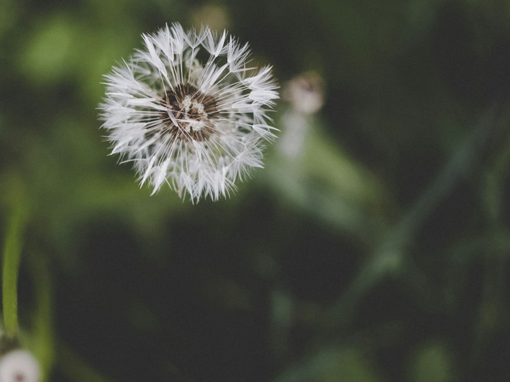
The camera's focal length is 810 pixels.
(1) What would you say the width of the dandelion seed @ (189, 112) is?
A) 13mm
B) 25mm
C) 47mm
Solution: C
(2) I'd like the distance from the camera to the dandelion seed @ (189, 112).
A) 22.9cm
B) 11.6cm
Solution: A
